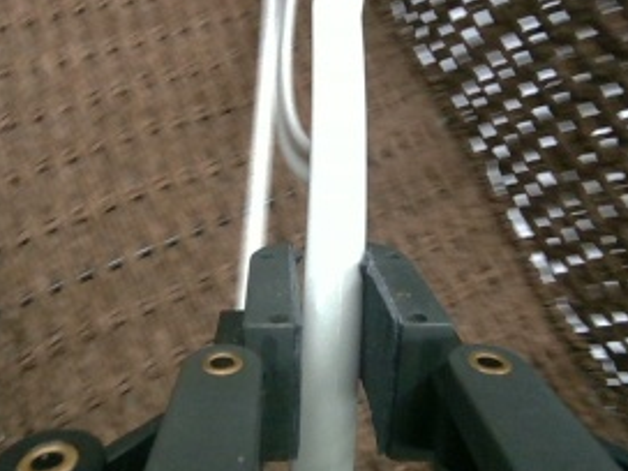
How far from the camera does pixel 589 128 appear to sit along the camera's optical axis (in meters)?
0.205

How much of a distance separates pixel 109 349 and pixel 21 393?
3.4 centimetres

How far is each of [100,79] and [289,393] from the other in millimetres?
201

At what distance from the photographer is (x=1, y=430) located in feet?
0.548

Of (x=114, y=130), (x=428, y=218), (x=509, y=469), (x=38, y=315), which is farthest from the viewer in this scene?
(x=428, y=218)

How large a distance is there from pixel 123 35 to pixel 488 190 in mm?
195

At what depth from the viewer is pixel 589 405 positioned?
0.231 metres

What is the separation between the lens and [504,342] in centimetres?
23.3

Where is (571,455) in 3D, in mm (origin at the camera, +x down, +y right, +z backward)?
(24, 27, -54)

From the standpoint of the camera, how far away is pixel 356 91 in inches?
4.78

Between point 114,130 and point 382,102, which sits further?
point 382,102

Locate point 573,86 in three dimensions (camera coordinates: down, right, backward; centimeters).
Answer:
(-5.9, 10.2, -20.5)

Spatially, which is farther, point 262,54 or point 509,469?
point 262,54

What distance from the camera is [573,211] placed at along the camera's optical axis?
8.80 inches

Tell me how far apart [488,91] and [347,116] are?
15.2 centimetres

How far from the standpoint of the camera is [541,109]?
221mm

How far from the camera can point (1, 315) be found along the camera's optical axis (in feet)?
0.593
